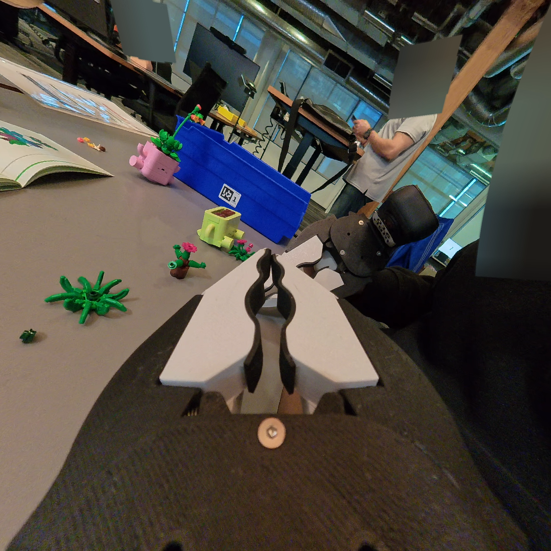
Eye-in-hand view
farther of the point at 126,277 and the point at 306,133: point at 306,133
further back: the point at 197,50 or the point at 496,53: point at 197,50
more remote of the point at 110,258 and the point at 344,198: point at 344,198
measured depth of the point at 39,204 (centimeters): 22
